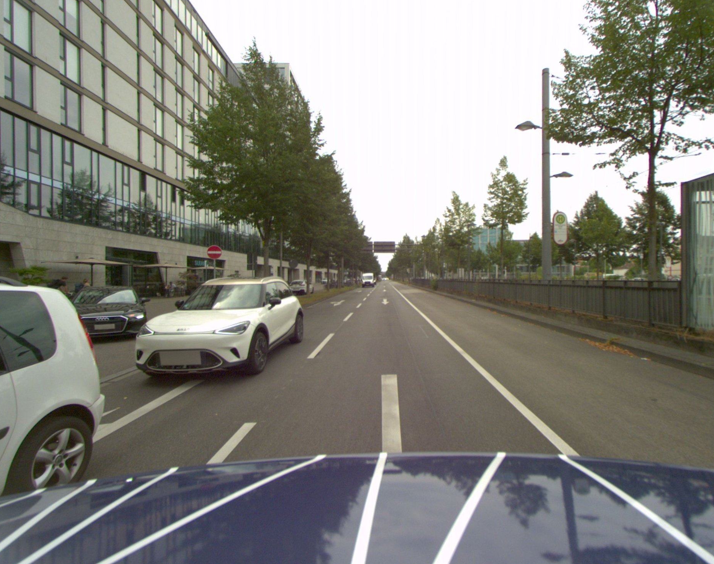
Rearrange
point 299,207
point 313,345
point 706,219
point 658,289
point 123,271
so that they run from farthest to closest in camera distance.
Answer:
1. point 123,271
2. point 299,207
3. point 313,345
4. point 658,289
5. point 706,219

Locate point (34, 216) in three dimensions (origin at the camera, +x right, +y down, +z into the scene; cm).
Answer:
(-1745, -357, 2055)

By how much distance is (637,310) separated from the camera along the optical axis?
268 inches

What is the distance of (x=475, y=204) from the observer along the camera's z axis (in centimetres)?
2638

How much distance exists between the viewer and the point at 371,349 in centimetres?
816

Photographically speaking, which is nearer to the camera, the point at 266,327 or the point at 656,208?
the point at 266,327

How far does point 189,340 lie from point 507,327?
9.08 metres

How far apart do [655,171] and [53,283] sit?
23156mm

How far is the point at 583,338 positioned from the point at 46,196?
2742cm

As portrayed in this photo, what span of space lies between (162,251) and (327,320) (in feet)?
76.7

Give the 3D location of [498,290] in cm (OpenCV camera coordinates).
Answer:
(666, 39, 1570)

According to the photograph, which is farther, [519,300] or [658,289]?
[519,300]

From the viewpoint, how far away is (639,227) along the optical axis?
35.1 metres

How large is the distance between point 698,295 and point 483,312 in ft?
32.1

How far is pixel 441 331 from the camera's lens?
1039 cm

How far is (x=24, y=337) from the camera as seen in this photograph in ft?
8.82

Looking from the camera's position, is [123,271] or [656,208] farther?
[123,271]

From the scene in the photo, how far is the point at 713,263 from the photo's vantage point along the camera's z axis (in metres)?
5.15

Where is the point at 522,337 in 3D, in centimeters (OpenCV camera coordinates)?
(444, 147, 895)

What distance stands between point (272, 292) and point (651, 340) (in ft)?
24.8

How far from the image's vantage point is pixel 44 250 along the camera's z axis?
2087 cm

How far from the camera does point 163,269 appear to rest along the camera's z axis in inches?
1228

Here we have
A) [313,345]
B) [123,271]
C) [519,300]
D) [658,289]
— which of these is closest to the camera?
[658,289]
